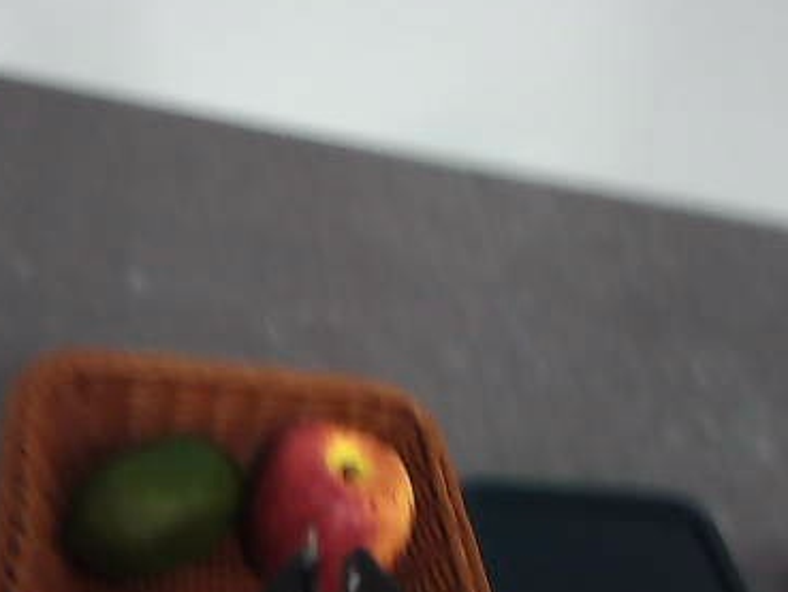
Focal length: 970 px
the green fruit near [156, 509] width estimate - 5.0 centimeters
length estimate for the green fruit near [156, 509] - 7.5 centimeters
